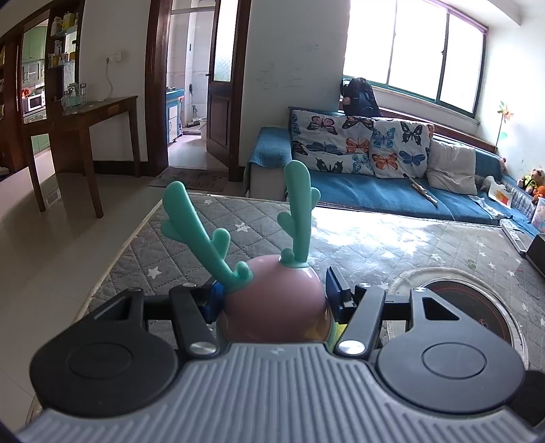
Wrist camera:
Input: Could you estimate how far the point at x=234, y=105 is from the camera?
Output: around 75.5in
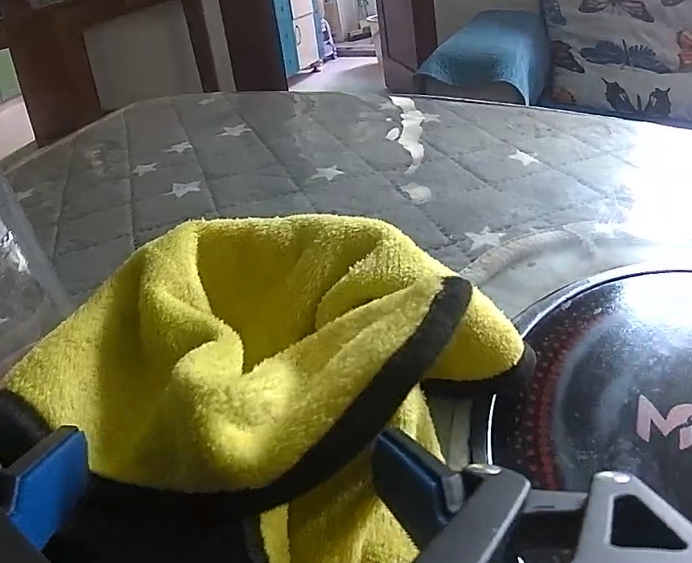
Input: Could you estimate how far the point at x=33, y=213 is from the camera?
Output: around 16.0in
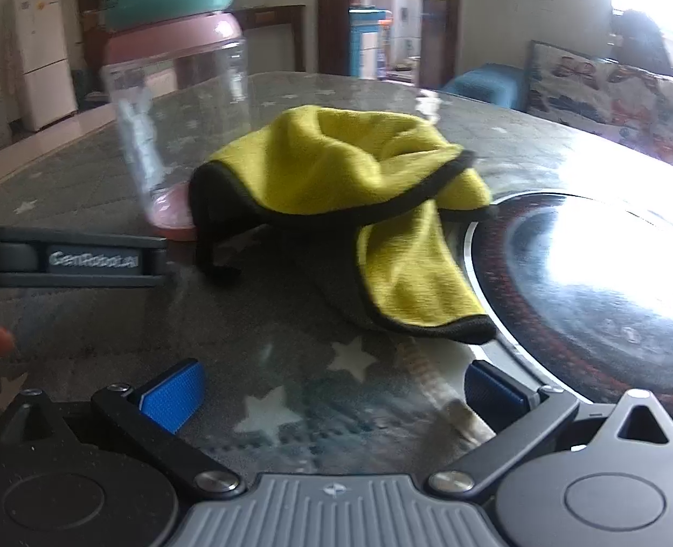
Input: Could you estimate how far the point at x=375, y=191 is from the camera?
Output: around 6.3in
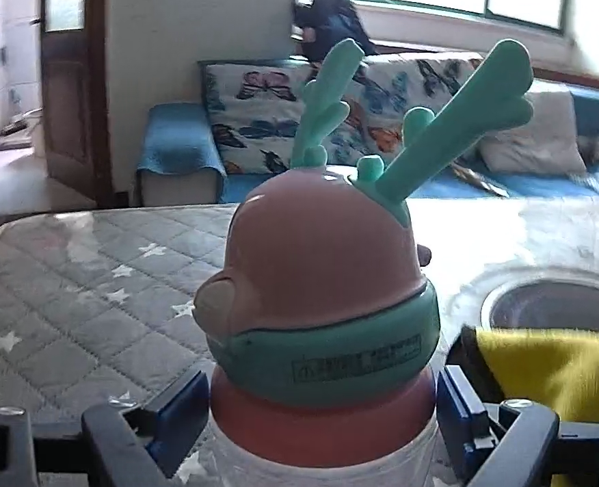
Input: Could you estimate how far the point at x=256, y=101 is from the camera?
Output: around 72.5in
